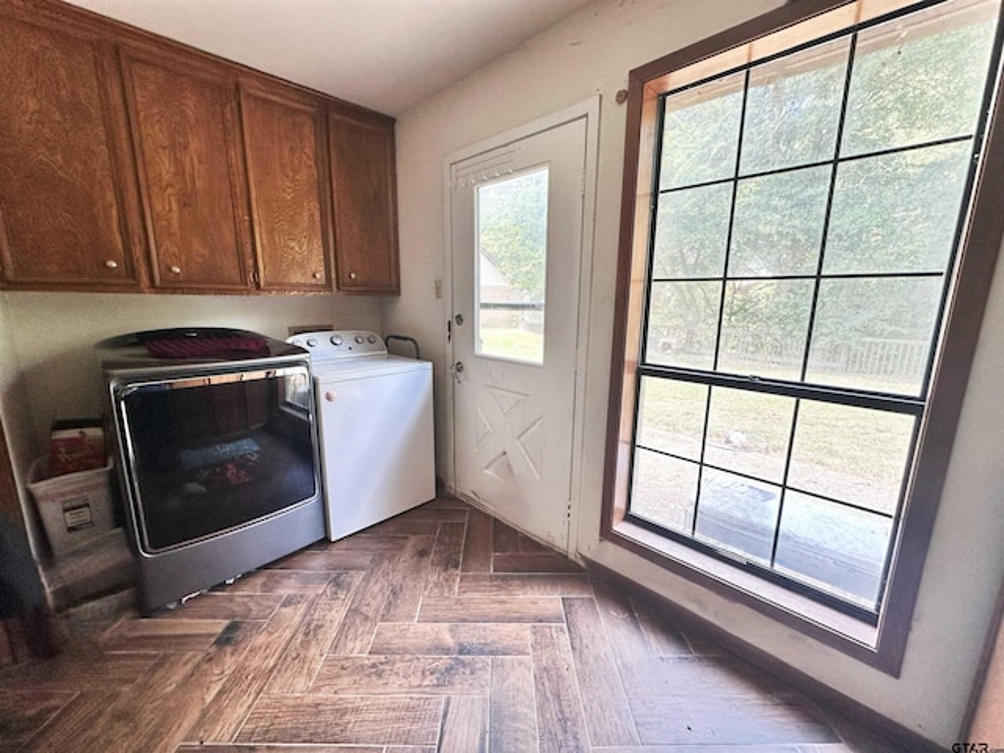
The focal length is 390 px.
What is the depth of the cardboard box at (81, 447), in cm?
167.6
